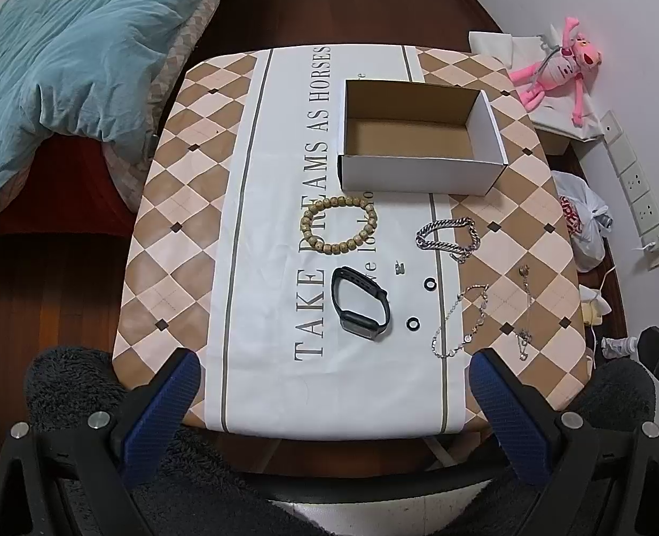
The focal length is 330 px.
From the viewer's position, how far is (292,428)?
0.30 metres

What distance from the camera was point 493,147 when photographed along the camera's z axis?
31.9 cm

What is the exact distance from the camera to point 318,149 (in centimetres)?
39.1

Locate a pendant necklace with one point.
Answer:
[523,343]

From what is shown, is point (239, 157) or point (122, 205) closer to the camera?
point (239, 157)

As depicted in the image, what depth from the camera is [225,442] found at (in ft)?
2.21

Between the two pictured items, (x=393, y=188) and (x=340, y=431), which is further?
(x=393, y=188)

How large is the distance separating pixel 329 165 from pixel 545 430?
1.196 ft

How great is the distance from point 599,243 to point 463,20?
123.6cm

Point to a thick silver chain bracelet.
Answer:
(447, 236)

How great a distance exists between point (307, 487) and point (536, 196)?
45.1cm

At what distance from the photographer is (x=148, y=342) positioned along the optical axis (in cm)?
32.7

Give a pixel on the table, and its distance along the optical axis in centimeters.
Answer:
(181, 190), 38.4 centimeters

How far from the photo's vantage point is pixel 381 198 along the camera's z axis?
36.7 cm

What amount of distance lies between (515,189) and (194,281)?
406mm

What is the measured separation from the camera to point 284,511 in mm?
265

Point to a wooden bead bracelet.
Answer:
[338,223]

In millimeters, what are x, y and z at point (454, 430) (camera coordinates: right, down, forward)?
(128, 170, 293)

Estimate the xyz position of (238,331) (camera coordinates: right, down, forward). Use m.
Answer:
(-0.095, 0.066, 0.329)

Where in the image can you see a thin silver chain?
(461, 319)

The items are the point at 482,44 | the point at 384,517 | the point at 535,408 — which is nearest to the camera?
the point at 535,408

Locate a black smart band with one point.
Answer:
(360, 309)

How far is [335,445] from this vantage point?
2.196 feet
